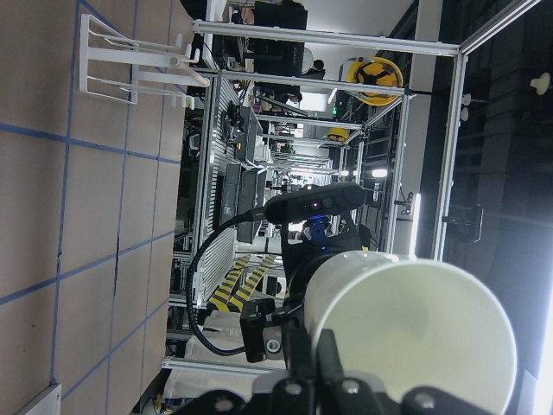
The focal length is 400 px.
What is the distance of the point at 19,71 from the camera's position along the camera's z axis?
543 millimetres

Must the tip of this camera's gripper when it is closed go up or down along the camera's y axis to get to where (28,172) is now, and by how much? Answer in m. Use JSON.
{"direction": "up", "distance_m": 0.111}

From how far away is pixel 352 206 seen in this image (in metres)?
0.34

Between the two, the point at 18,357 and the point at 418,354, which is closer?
the point at 418,354

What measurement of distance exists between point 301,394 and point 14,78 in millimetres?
603

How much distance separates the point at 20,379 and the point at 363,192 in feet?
2.02

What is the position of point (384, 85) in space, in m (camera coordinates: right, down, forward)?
(0.561, -0.661, 2.139)

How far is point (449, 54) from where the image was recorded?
55.07 inches

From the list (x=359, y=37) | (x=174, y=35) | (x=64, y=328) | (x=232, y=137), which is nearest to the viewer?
(x=64, y=328)

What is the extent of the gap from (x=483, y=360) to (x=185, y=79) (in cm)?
85.0

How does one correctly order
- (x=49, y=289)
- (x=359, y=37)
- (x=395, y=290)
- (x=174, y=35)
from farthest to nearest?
(x=359, y=37), (x=174, y=35), (x=49, y=289), (x=395, y=290)

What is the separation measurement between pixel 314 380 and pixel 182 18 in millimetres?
1321

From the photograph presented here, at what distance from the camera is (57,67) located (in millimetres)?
629

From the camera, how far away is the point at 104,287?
88.9 centimetres

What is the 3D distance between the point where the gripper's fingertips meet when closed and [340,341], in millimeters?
51

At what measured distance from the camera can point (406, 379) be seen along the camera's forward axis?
0.20 metres

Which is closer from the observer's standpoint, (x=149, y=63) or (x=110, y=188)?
(x=149, y=63)

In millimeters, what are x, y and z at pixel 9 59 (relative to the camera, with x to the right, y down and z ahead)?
(-353, -197, 523)

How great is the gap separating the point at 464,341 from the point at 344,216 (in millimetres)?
179

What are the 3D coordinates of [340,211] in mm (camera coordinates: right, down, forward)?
(52, 2, 341)

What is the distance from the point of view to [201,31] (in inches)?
53.60

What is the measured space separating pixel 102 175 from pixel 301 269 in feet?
2.10

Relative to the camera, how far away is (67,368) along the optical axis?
76.0 centimetres

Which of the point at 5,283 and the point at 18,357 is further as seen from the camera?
the point at 18,357

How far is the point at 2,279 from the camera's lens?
555 mm

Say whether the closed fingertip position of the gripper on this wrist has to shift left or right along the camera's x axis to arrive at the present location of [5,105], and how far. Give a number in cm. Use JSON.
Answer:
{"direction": "left", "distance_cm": 37.2}

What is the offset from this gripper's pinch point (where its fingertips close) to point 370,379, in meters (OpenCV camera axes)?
(0.029, 0.020, 0.023)
